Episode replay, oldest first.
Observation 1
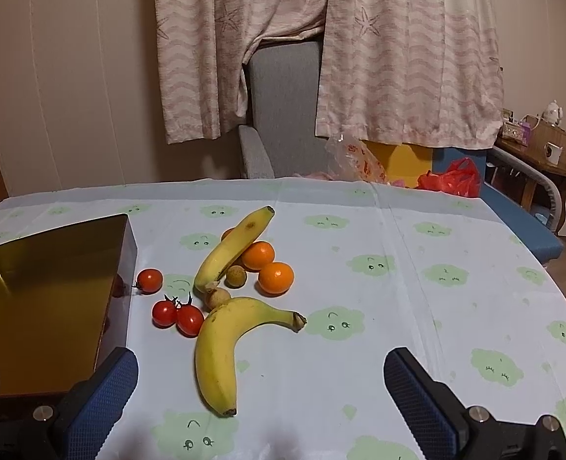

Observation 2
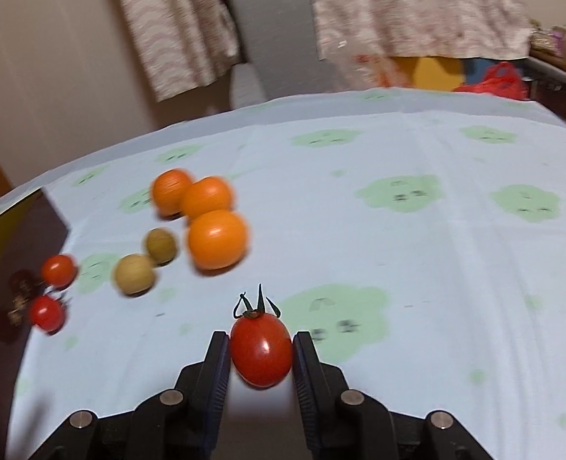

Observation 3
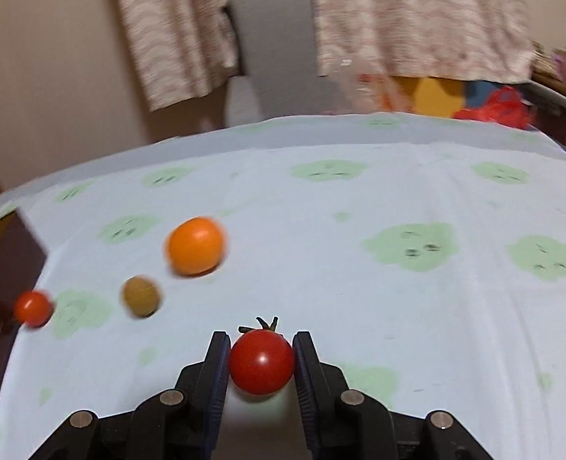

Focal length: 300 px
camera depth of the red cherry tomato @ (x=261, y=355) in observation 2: 4 inches.
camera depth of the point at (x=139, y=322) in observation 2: 6 inches.
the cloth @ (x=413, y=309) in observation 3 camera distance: 6 inches.
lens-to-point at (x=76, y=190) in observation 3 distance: 14 inches.
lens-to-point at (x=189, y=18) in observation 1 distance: 36 inches.
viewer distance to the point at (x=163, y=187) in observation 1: 24 inches.
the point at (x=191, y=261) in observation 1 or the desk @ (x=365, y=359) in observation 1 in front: The desk @ (x=365, y=359) in observation 1.
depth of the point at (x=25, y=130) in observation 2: 42 inches.
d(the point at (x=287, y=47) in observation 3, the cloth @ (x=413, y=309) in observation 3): 36 inches.
